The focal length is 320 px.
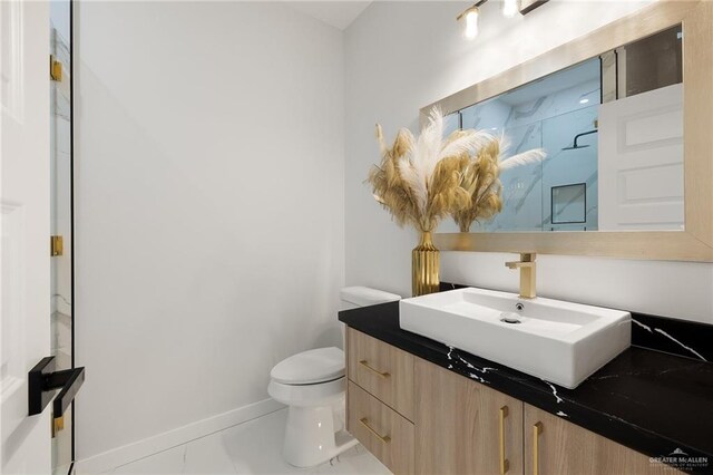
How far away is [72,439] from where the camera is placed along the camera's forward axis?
4.75 ft

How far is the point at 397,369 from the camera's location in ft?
3.38

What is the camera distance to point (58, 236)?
4.41 ft

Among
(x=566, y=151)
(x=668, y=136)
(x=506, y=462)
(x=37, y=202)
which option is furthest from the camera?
(x=566, y=151)

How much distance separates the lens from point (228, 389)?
184 centimetres

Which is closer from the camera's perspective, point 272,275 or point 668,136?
point 668,136

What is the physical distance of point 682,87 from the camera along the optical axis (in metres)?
0.89

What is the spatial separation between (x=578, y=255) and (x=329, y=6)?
199 centimetres

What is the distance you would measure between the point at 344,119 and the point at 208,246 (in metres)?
1.23

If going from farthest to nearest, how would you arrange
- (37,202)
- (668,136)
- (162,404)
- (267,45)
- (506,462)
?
(267,45) > (162,404) > (668,136) > (506,462) > (37,202)

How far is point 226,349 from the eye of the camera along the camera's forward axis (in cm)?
183

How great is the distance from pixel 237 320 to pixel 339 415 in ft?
2.73

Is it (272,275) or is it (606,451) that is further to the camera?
(272,275)

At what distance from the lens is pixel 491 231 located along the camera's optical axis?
1.34 m

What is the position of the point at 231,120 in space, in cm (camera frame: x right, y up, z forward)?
(-71, 66, 183)

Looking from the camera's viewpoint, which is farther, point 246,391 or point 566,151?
point 246,391

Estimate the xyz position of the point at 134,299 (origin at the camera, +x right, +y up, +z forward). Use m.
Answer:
(-1.09, -0.30, 1.58)

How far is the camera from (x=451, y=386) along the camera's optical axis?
0.85 metres

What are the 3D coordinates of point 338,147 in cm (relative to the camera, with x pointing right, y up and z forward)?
(-13, 62, 222)

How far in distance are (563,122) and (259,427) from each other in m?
2.10

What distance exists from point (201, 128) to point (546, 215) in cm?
171

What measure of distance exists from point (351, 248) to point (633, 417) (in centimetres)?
172

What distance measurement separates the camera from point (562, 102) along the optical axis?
3.69ft
